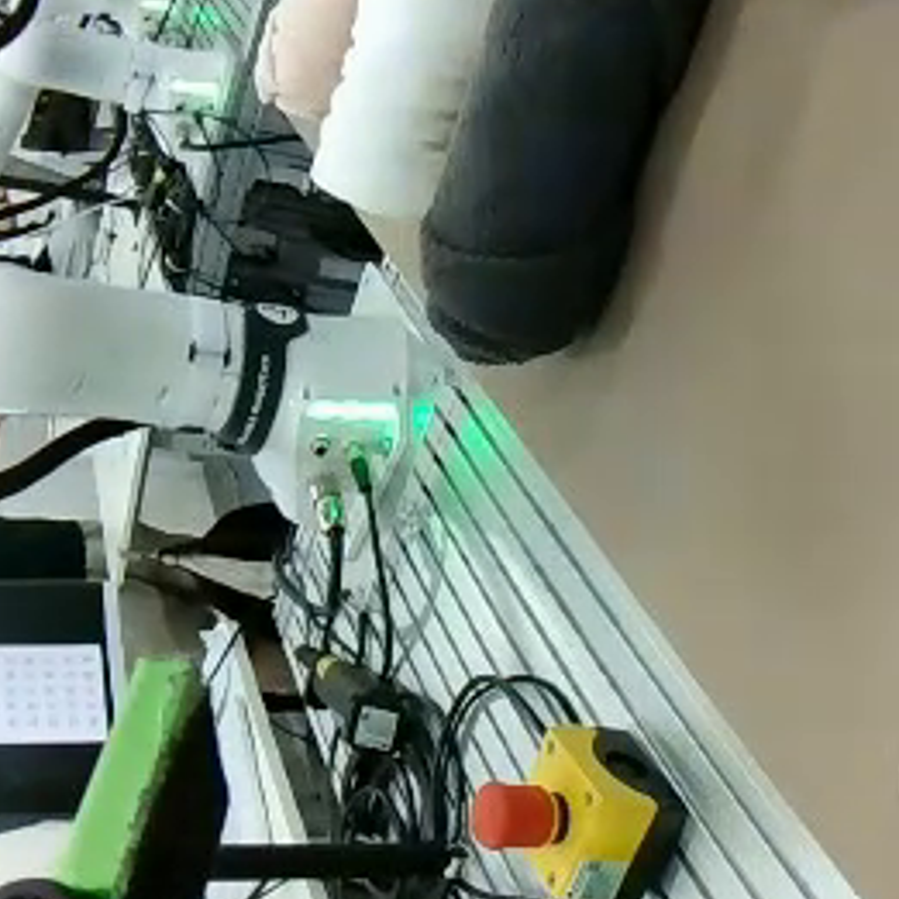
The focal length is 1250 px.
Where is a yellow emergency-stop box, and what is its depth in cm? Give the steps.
Location: (580, 790)
Endpoints: (527, 770), (664, 874)
Size in the image = √((664 − 527)² + (874 − 770)²) = 172 px
Actual size ≈ 9.8 cm
Distance = focal length × actual size / size in the image = 1250 × 9.8 / 172 = 71.2 cm
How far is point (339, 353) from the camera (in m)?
1.029
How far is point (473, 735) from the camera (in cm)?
86.6
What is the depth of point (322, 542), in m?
1.120
